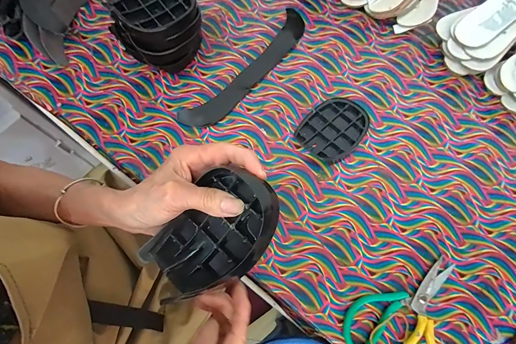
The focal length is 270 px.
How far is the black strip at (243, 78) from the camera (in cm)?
45.6
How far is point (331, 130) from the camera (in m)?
0.42
